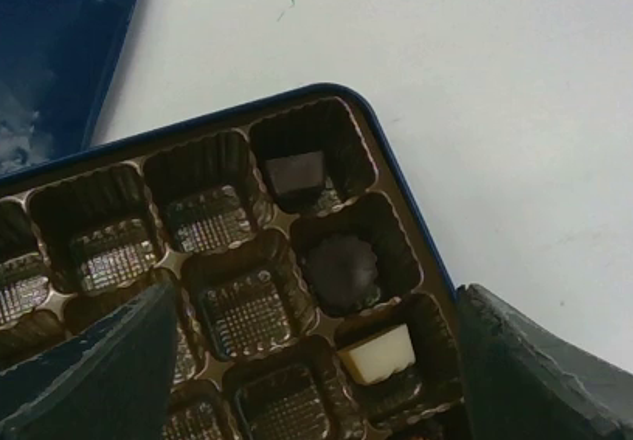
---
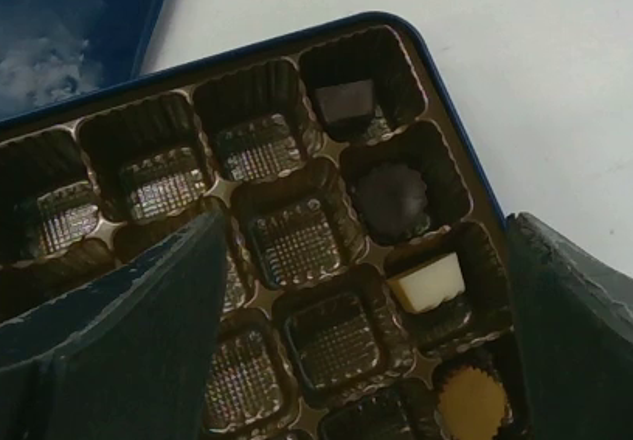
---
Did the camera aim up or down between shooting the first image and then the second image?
Down.
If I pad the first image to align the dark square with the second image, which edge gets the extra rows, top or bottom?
Bottom.
